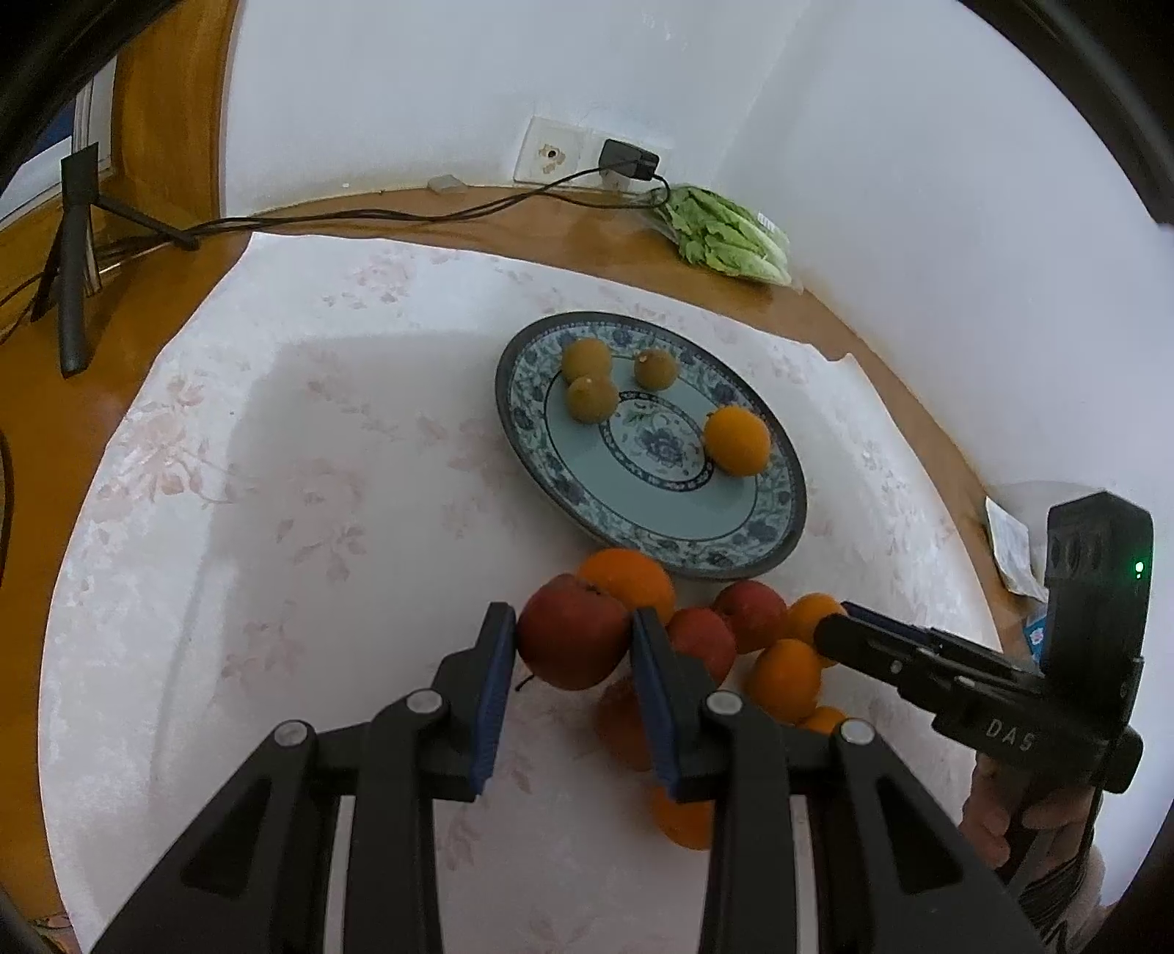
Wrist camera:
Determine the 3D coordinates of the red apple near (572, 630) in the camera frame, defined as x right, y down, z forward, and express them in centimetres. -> (0.1, 3.2, 10.7)
